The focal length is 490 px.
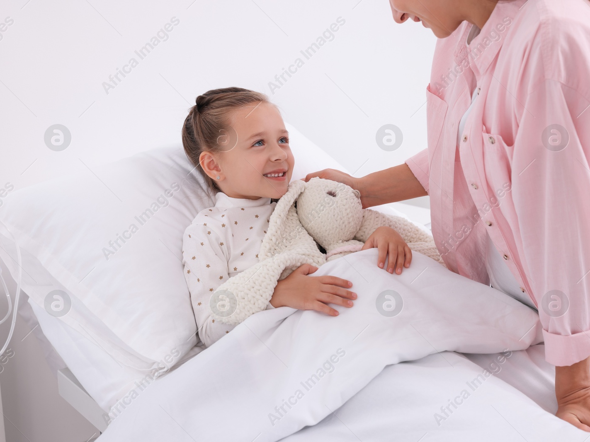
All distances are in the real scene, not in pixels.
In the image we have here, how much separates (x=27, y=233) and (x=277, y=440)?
0.72 meters

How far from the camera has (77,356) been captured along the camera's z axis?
1114mm

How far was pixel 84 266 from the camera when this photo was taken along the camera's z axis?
1.08 m

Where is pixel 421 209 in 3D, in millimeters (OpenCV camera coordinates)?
(533, -47, 2056)

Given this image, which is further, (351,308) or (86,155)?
(86,155)

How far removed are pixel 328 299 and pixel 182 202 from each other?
0.53 meters

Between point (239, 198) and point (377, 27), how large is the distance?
129 centimetres

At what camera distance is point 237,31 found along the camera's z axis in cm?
176

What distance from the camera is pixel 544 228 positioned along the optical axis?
0.77 metres

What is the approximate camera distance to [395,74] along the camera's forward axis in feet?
7.44

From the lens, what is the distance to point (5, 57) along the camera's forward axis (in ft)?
4.32

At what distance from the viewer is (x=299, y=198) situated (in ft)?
4.23

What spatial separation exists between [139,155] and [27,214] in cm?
32

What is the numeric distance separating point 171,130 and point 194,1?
0.43m

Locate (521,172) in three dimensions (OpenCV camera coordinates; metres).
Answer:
(0.35, -0.07, 0.76)

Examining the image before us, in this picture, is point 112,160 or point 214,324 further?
point 112,160

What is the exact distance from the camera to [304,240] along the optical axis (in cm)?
122

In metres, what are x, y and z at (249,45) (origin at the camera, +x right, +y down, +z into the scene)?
(-0.17, -0.64, 1.79)

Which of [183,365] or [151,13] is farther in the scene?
[151,13]

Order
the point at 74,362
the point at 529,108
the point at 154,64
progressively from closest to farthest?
the point at 529,108, the point at 74,362, the point at 154,64

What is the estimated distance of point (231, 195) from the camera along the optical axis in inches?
50.8

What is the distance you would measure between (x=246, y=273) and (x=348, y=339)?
28 cm

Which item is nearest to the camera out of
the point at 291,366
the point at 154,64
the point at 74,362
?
the point at 291,366
